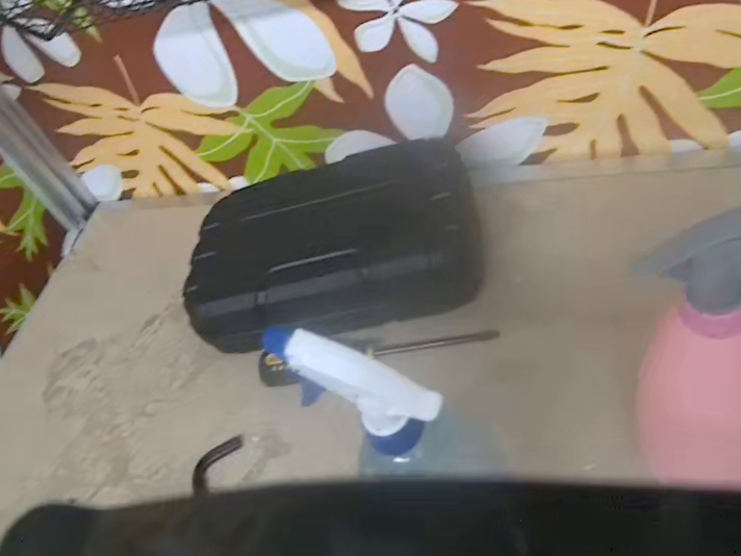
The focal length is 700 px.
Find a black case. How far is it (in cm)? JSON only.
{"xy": [340, 248], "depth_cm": 54.9}
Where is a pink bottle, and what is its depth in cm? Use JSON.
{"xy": [715, 392], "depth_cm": 33.6}
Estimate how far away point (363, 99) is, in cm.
65.7
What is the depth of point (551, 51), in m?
0.57
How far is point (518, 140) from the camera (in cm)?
64.4
